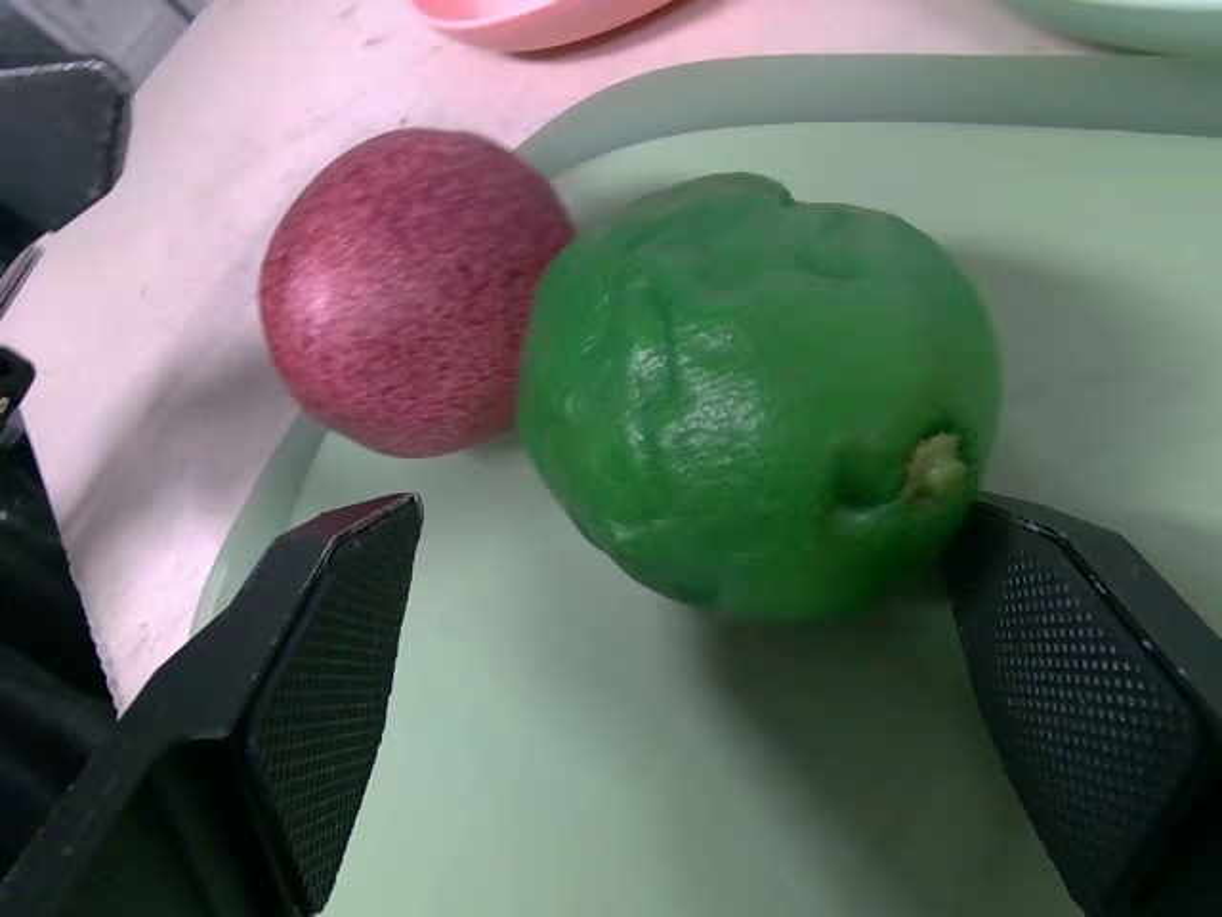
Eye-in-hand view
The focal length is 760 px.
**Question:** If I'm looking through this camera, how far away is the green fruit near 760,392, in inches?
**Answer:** 3.0 in, roughly.

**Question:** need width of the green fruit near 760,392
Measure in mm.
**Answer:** It measures about 56 mm.

